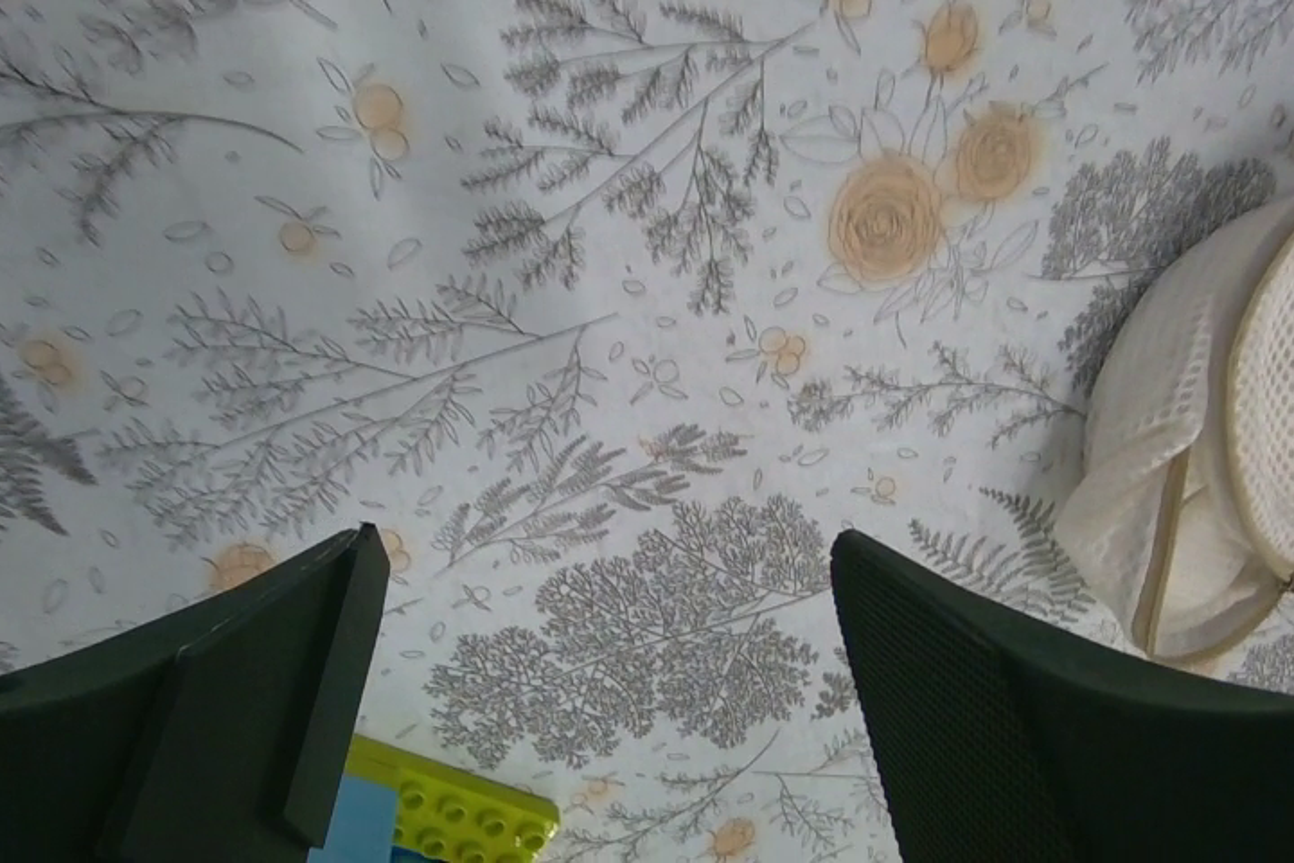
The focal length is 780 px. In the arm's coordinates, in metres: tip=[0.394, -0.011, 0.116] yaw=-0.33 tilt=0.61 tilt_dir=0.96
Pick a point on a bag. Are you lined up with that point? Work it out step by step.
Bag: pixel (1217, 513)
Spot straight below the gripper: (547, 408)
Gap right in the picture ≈ 0.229 m
Gap up in the picture ≈ -0.039 m
Picture right, in the arm's axes = (cos(yaw), sin(yaw)) = (cos(-0.33), sin(-0.33)) = (0.946, -0.324)
Picture up, in the arm's axes = (-sin(yaw), cos(yaw)) = (0.324, 0.946)
Move = gap right × picture right + gap up × picture up = 0.229 × (0.946, -0.324) + (-0.039) × (0.324, 0.946) = (0.204, -0.111) m
Goal = tip + move = (0.394, -0.011) + (0.204, -0.111) = (0.598, -0.122) m
Length of the move = √(0.204² + (-0.111)²) = 0.232 m
Lined up (within 0.02 m)? 0.232 ≥ 0.02, so no
